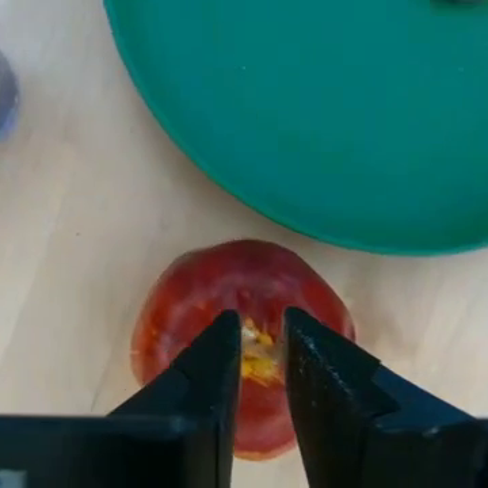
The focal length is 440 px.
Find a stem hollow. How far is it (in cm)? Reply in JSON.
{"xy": [256, 365], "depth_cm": 13.9}
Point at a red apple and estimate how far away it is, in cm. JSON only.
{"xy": [262, 288], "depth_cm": 14.6}
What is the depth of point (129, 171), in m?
0.220
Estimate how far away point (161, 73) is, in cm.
19.5
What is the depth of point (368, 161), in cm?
21.6
